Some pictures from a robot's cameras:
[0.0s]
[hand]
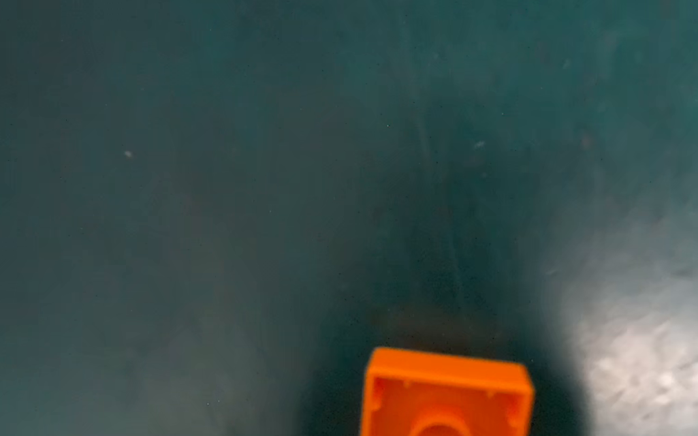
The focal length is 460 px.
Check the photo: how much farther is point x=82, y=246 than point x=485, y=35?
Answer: The gap is 0.023m.
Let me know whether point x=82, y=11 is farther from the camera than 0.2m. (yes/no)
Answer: No.
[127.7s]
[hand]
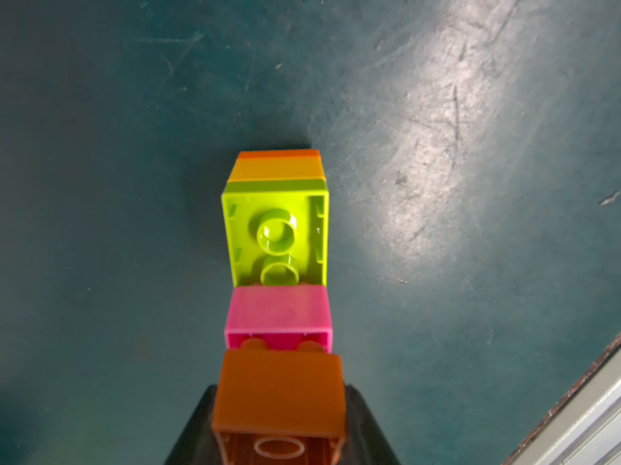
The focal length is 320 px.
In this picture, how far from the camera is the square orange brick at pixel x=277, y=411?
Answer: Looks like 0.077m.
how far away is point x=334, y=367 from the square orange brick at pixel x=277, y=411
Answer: That's roughly 0.018m.
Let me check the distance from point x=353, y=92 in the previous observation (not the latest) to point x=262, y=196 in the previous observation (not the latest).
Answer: Close to 0.026m.
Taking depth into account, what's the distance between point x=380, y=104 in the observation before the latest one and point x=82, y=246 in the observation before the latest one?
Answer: About 0.067m apart.
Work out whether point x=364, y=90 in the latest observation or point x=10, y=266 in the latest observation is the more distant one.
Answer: point x=10, y=266 in the latest observation
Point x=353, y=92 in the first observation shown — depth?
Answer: Looks like 0.091m.
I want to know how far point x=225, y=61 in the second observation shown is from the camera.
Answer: 0.112m.
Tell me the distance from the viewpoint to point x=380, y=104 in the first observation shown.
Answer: Somewhere near 0.090m.
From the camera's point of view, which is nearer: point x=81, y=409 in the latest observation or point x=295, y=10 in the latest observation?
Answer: Point x=295, y=10 in the latest observation is closer.
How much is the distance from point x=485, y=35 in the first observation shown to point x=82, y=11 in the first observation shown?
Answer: I'd say 0.075m.
